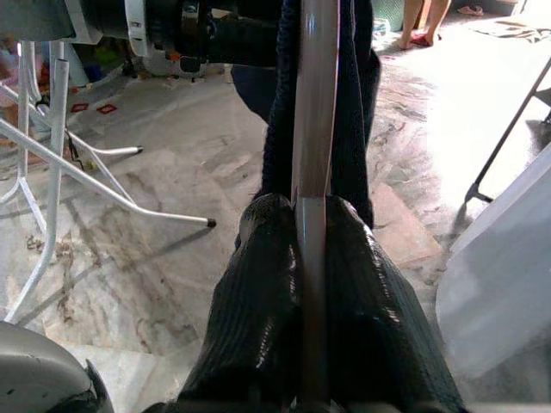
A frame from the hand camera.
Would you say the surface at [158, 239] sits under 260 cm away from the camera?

Yes.

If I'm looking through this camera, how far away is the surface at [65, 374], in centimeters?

Roughly 39.2 cm.

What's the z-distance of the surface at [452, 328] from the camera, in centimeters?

Roughly 82.1 cm.

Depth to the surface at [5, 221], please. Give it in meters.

Roughly 1.191 m.

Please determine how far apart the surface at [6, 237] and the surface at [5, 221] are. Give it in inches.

Roughly 3.4 in.

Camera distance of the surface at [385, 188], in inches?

Roughly 48.6 in.

